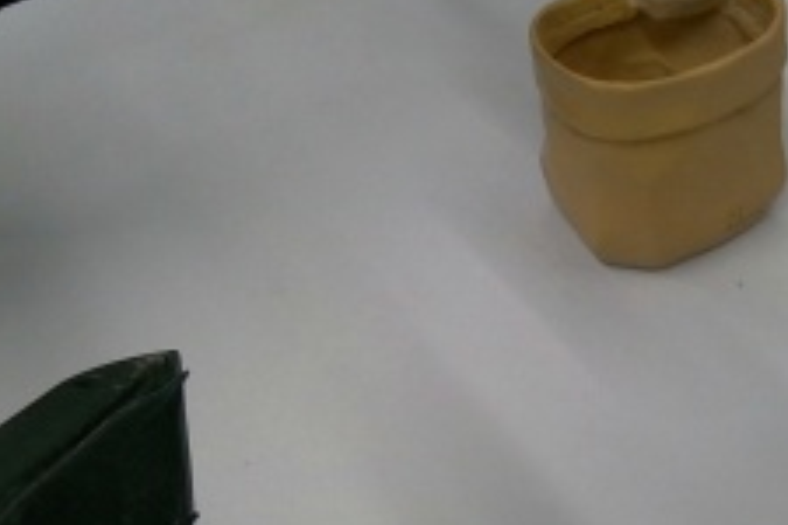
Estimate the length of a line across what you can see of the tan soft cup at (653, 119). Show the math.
Real size ≈ 7.3 cm
Opposite edges: (548, 119), (779, 119)
Size in the image = 779 − 548 = 231 px
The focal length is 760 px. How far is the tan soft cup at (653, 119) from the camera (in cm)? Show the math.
Depth = focal length × real size / size in the image = 760 × 7.3 / 231 = 24.0 cm
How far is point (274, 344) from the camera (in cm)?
27.5
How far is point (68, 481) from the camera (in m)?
0.067
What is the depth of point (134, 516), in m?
0.077
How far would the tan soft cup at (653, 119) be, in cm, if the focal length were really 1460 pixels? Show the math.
Depth = focal length × real size / size in the image = 1460 × 7.3 / 231 = 46.1 cm
